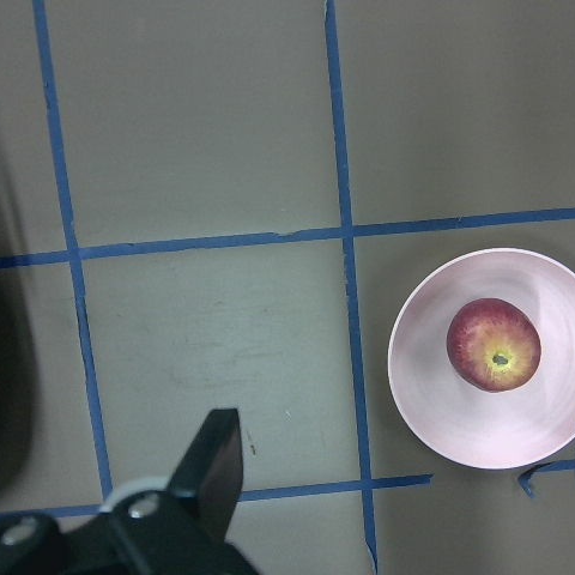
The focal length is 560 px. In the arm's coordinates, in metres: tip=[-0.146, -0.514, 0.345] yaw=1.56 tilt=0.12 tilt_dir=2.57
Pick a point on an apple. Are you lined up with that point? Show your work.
Apple: pixel (492, 340)
Where the gripper would land: (365, 289)
Gap right in the picture ≈ 0.095 m
Gap up in the picture ≈ -0.035 m
Picture right, in the arm's axes = (cos(yaw), sin(yaw)) = (cos(1.56), sin(1.56)) = (0.011, 1.000)
Picture up, in the arm's axes = (-sin(yaw), cos(yaw)) = (-1.000, 0.011)
Move = gap right × picture right + gap up × picture up = 0.095 × (0.011, 1.000) + (-0.035) × (-1.000, 0.011) = (0.036, 0.095) m
New position = tip + move = (-0.146, -0.514) + (0.036, 0.095) = (-0.110, -0.419) m
Distance to move = √(0.036² + 0.095²) = 0.102 m
Lined up (within 0.02 m)? 0.102 ≥ 0.02, so no
